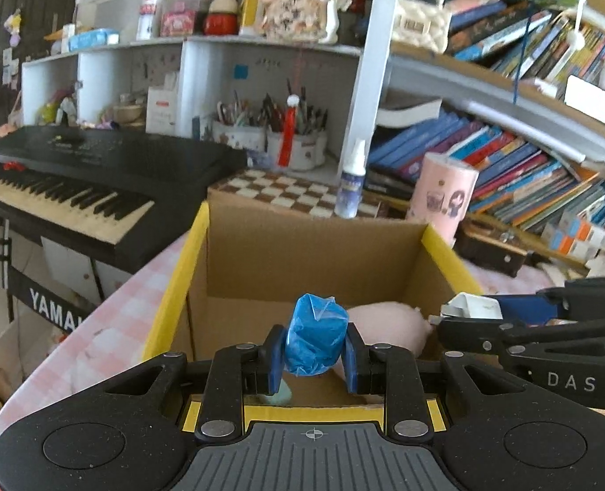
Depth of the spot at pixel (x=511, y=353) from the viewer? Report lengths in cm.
10.6 cm
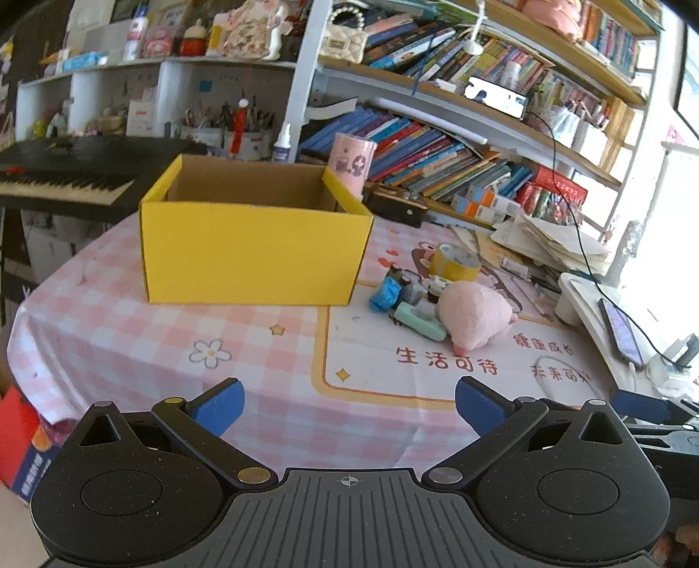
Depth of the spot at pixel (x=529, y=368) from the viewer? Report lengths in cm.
38.8 cm
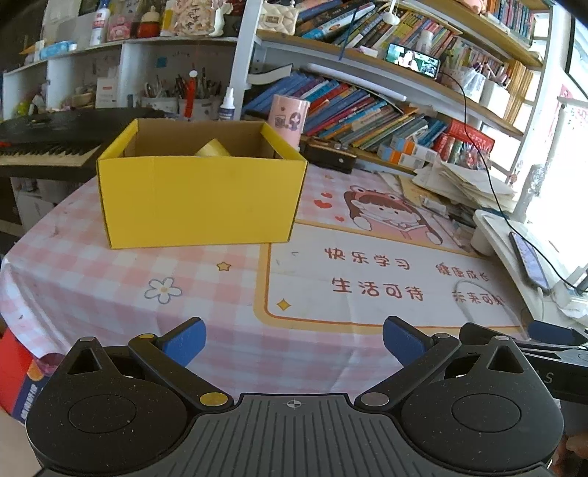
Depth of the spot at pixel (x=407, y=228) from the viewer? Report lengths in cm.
50.7 cm
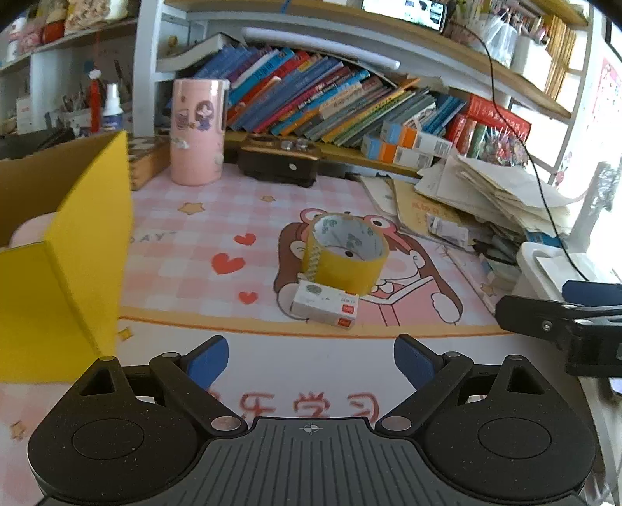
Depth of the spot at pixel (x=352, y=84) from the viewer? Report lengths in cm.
48.8 cm
